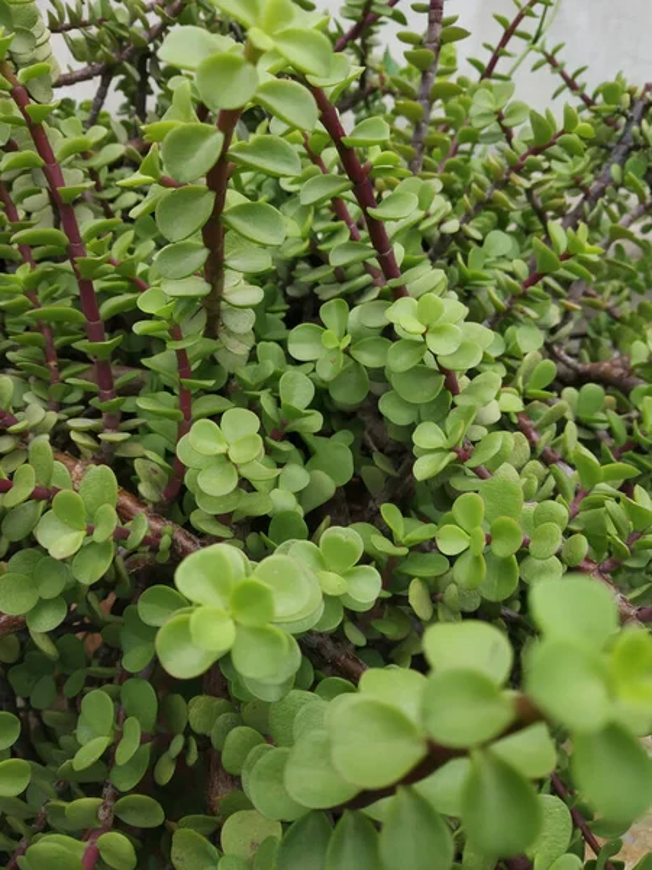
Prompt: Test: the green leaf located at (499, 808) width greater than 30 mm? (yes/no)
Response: No

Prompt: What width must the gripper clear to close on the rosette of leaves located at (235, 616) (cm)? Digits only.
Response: 4

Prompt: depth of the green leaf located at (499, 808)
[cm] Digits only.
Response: 19

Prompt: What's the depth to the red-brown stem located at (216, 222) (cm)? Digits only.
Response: 28

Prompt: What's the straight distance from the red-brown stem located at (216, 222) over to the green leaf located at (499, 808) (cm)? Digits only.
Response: 16

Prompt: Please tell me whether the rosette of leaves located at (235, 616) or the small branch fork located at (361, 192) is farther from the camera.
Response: small branch fork

